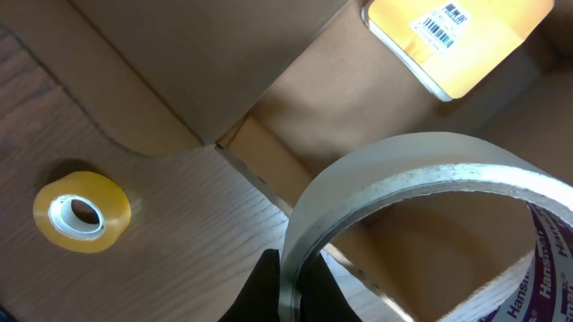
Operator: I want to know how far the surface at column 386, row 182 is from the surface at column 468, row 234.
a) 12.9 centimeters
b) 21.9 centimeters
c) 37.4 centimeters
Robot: a)
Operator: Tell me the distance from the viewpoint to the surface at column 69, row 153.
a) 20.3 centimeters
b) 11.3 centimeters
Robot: a)
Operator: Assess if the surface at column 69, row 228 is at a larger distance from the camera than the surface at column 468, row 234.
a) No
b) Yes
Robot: b)
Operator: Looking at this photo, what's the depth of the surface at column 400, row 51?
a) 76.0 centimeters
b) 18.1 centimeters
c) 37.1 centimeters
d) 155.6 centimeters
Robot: b)
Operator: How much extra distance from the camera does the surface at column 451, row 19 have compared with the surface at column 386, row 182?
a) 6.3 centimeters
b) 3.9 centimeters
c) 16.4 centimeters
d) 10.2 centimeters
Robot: d)
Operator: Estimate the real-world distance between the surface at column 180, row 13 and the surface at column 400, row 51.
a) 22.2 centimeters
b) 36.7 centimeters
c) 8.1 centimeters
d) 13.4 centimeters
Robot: d)
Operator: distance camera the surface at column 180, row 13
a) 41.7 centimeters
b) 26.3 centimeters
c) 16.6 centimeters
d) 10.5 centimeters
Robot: d)
